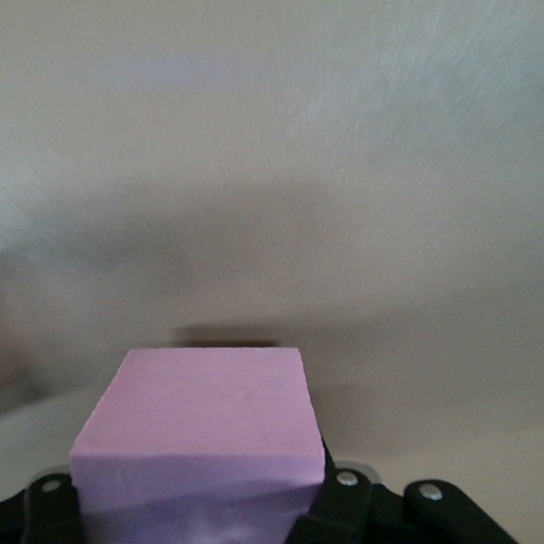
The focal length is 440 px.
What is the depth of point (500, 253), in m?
0.161
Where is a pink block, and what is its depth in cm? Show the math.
Location: (197, 450)
Edges: (74, 445), (322, 445)
Size in pixels = 322 - 74 = 248 px
True size: about 6.0 cm
Depth = focal length * true size / size in pixels = 440 * 6.0 / 248 = 10.6 cm
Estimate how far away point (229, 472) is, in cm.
10.1
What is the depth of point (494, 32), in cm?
14.3
